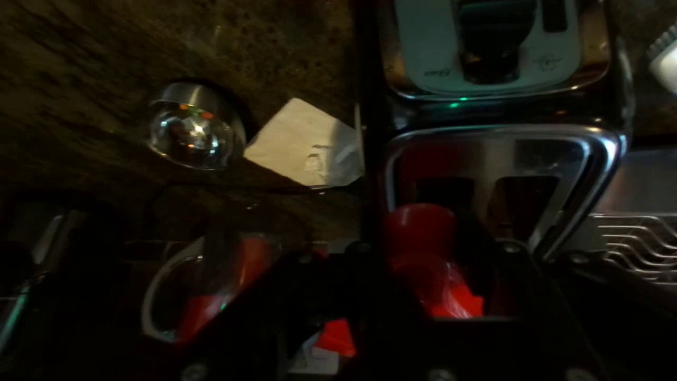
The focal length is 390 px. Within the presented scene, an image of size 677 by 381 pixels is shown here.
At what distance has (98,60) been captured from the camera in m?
0.42

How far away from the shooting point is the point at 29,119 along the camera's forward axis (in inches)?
20.83

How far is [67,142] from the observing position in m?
0.57

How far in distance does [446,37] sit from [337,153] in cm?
30.8

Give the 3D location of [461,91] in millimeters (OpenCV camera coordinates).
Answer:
(63, -52, 203)

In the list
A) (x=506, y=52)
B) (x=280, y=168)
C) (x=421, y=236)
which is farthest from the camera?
(x=280, y=168)

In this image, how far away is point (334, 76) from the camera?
413 millimetres

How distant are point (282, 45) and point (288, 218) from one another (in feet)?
1.29

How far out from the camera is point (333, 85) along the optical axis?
425 millimetres

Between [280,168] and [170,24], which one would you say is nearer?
[170,24]

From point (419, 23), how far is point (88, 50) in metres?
0.37

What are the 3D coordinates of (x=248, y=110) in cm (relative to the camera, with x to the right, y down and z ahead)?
(-11.3, -9.9, 47.4)

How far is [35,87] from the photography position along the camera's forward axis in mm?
470

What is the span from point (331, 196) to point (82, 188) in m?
0.45

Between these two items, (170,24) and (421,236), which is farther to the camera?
(170,24)

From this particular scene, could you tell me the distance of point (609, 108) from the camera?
0.627 ft

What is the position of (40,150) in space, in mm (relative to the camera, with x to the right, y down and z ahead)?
(-459, -64, 594)

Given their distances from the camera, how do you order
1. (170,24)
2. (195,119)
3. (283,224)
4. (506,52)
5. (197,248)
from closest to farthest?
(506,52) < (170,24) < (195,119) < (197,248) < (283,224)

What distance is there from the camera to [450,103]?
20.4 centimetres

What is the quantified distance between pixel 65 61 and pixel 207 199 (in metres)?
0.31

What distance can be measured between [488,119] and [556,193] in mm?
72

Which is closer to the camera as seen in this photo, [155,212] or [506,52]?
[506,52]

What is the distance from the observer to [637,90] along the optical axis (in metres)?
0.39
